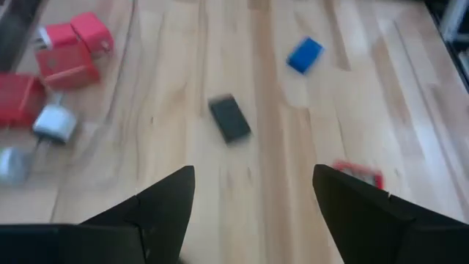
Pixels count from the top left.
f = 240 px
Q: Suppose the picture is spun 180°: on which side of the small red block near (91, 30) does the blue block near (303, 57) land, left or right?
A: left
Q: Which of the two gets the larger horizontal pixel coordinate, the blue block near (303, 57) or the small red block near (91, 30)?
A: the blue block
